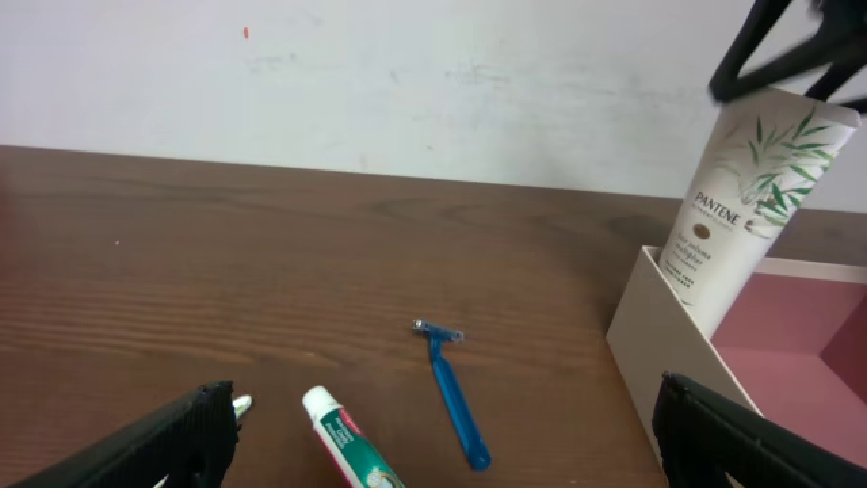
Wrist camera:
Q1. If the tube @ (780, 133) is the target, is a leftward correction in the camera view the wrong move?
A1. yes

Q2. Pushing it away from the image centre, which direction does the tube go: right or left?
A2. right

